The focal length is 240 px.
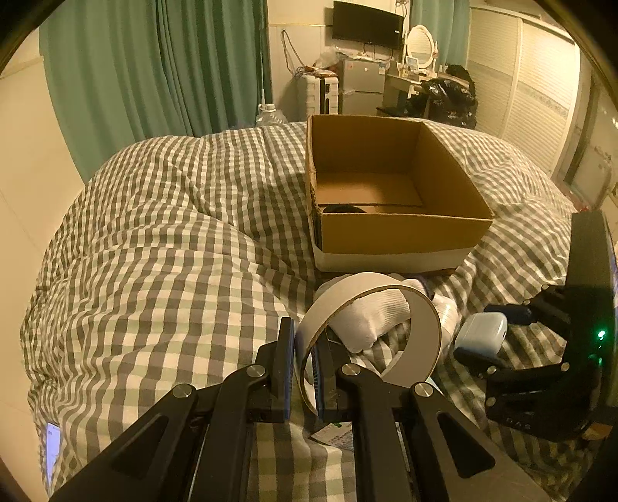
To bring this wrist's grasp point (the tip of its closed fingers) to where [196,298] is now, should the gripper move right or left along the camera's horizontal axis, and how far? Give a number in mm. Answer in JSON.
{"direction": "left", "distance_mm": 79}

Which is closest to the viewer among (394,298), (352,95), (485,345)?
(485,345)

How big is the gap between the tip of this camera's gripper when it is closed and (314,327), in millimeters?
35

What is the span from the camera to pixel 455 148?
37.6 cm

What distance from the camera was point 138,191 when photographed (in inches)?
11.93

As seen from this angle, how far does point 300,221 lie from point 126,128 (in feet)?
4.203

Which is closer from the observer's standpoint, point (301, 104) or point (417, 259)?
point (417, 259)

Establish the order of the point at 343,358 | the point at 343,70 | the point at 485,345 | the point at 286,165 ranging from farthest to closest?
the point at 343,70, the point at 286,165, the point at 485,345, the point at 343,358

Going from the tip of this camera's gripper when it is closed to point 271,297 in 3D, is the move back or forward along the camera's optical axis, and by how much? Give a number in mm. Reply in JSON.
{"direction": "forward", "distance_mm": 70}

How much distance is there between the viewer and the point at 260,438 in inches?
3.96

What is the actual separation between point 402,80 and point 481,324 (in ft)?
7.645

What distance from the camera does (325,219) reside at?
0.193m

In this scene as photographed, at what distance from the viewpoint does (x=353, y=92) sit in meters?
1.576

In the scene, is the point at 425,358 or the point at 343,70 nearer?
the point at 425,358

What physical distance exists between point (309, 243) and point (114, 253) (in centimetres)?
23.7

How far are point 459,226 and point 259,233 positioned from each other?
244 millimetres

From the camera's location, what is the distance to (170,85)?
4.559 feet

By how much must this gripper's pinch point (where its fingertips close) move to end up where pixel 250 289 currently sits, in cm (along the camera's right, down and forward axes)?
(-4.2, -1.3, 6.6)

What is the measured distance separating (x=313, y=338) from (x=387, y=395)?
0.133ft

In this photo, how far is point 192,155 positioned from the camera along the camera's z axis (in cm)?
39.3

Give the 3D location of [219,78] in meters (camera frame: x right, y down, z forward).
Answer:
(-0.724, -1.669, 1.575)

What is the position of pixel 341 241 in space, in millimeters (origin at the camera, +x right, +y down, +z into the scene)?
(38, -20, 214)

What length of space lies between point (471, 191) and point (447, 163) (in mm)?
67

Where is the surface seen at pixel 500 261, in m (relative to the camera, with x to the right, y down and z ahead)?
(0.250, -0.002, 0.217)

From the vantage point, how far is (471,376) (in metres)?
0.164

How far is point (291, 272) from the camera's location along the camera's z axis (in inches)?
10.64

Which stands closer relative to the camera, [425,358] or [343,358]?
[343,358]
